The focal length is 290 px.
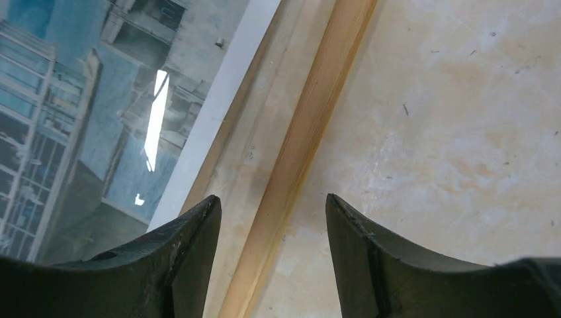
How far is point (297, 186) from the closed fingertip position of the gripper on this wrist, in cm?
2.7

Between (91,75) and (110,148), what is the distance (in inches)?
1.66

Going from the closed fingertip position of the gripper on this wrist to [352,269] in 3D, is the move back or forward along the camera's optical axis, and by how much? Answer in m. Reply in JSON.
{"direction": "back", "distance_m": 0.051}

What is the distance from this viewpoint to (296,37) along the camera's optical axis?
15.2 cm

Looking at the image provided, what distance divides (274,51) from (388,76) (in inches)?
2.49

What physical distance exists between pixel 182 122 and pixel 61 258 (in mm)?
129

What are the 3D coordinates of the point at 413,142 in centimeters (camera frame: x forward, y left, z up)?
(16.1, -7.5, 1.0)

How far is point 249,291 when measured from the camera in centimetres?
19.1

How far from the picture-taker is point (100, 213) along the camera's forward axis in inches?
7.10

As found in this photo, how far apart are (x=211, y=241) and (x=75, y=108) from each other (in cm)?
11.9

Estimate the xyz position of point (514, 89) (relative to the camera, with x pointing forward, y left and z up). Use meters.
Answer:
(0.151, -0.125, 0.038)

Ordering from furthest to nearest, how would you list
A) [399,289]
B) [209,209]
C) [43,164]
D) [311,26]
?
[43,164] → [311,26] → [209,209] → [399,289]

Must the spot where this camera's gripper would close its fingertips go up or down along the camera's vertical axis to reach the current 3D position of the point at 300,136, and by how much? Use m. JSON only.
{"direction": "up", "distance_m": 0.035}

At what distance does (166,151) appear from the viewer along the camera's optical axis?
16.9 cm

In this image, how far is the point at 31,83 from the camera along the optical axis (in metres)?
0.163

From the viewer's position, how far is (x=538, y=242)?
170 mm

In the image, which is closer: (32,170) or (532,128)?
(532,128)

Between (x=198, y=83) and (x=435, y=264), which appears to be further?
(x=198, y=83)

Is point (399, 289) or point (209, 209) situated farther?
point (209, 209)

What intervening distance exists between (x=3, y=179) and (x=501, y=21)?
0.301 meters

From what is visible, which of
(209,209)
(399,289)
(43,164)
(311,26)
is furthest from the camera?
(43,164)

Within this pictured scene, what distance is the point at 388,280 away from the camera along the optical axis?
0.219 ft

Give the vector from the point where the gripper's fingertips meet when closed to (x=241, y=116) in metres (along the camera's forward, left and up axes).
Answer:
(0.014, 0.019, 0.046)

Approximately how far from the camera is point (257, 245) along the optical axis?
18.2 cm

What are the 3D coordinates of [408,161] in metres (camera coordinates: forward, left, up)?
(0.164, -0.073, -0.001)

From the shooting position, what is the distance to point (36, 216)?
183mm

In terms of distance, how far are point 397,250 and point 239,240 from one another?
0.399 ft
